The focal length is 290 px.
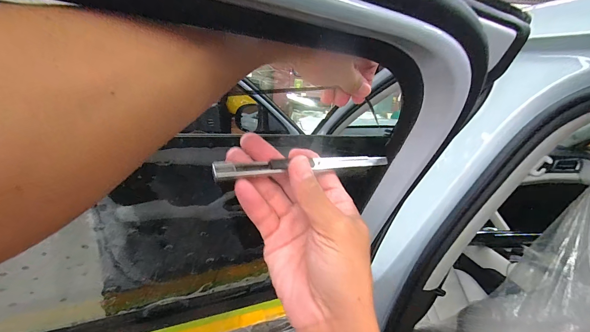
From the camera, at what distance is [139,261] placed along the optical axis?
13.11 inches

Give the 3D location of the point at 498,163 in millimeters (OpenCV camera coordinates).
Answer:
(320, -3, 449)

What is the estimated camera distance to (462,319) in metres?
0.589

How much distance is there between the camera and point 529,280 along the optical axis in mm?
500

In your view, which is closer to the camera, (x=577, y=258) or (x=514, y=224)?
(x=577, y=258)

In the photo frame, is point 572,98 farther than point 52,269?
Yes

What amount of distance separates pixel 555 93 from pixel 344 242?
0.430m

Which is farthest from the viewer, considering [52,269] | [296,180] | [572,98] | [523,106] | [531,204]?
[531,204]

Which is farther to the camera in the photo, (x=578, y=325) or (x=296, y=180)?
(x=578, y=325)

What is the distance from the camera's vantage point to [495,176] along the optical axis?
0.451 meters

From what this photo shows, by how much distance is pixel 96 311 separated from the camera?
1.015ft

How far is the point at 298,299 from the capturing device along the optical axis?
0.596ft

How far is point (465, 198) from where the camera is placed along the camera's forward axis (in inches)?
18.80

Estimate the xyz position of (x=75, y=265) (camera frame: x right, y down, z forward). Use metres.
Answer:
(-0.219, 0.100, 0.285)

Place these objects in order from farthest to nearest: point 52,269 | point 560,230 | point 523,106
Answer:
point 560,230, point 523,106, point 52,269

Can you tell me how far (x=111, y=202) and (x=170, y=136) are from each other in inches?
8.13

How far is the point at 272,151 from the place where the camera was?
0.690 ft

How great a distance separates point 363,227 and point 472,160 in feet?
1.275

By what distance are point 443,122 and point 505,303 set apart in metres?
0.453

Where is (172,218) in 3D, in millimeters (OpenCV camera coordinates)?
(-153, 66, 355)

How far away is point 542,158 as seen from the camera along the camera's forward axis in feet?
1.413

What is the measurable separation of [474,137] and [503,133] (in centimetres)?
4.7

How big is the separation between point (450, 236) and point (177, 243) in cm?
43.6
